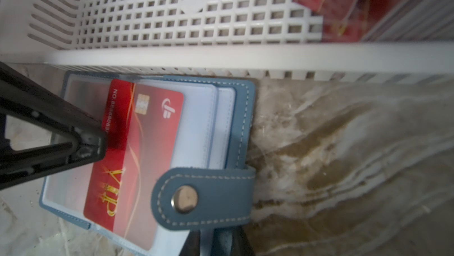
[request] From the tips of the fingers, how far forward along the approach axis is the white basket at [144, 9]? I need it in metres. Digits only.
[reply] 0.093
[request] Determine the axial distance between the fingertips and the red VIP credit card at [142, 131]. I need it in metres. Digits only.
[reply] 0.039
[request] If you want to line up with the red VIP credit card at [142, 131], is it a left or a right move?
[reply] left
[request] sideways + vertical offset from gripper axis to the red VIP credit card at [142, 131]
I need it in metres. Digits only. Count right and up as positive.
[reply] -0.043, 0.035
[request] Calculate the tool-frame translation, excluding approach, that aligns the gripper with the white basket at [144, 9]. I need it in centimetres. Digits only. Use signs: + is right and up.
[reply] -4.8, 9.8
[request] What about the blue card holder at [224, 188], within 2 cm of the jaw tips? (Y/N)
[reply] N.
